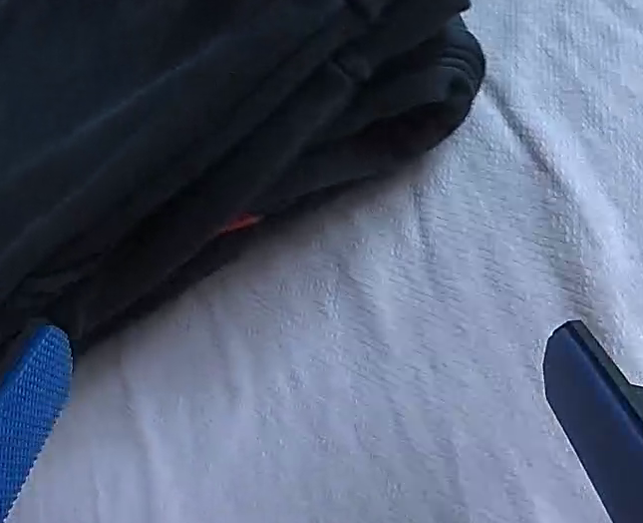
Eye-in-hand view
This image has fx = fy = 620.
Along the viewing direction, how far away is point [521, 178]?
Somewhere near 163 mm.
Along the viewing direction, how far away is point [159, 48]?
Maybe 192 mm.
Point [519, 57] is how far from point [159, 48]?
Roughly 118 mm in a straight line.
